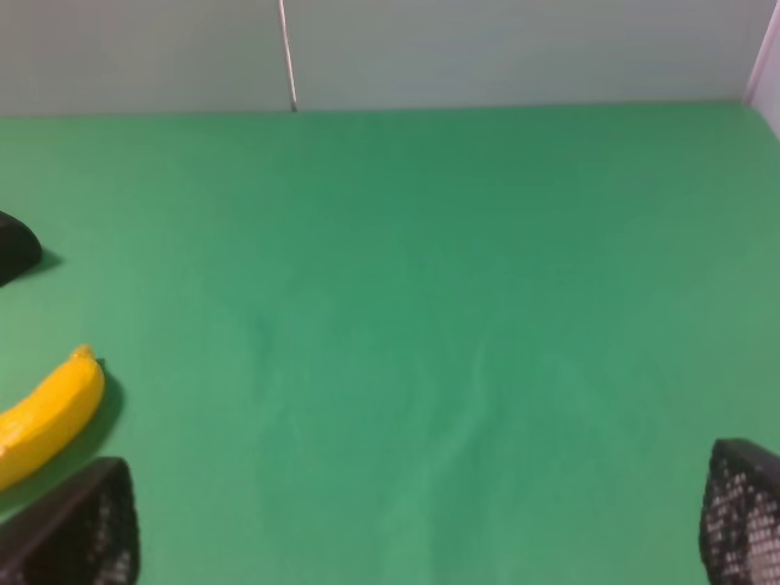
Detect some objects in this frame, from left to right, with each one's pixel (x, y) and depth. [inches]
black object: [21, 250]; 21.1 in
yellow banana: [40, 425]; 16.3 in

